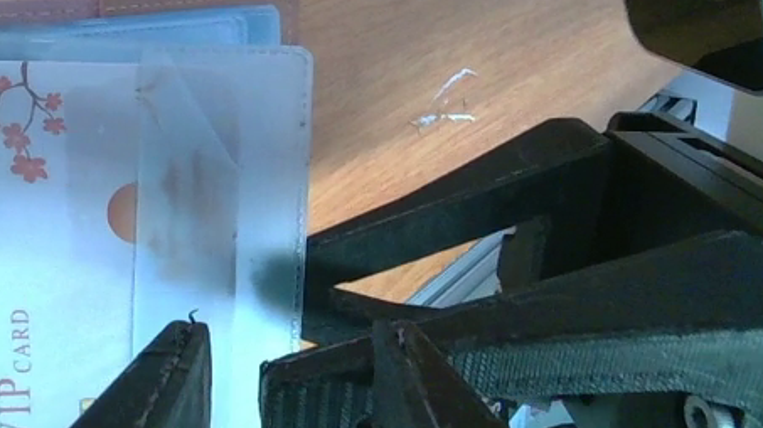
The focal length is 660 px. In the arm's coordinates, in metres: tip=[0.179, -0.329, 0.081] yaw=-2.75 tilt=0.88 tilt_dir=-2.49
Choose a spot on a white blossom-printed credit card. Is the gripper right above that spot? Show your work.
White blossom-printed credit card: pixel (41, 150)
Spot straight below the gripper: (96, 254)
Offset right in the picture ~ -0.006 m
Offset up in the picture ~ 0.022 m
Picture right, in the arm's axes = (cos(yaw), sin(yaw)) = (cos(-2.75), sin(-2.75)) = (-0.924, -0.382)
Picture up, in the arm's axes = (-sin(yaw), cos(yaw)) = (0.382, -0.924)
Move = offset right * picture right + offset up * picture up = -0.006 * (-0.924, -0.382) + 0.022 * (0.382, -0.924) = (0.014, -0.018) m
Goal = tip + move = (0.179, -0.329) + (0.014, -0.018) = (0.193, -0.347) m
Distance to move = sqrt(0.014**2 + (-0.018)**2) = 0.023 m
Lined up (within 0.02 m)? 0.023 >= 0.02, so no
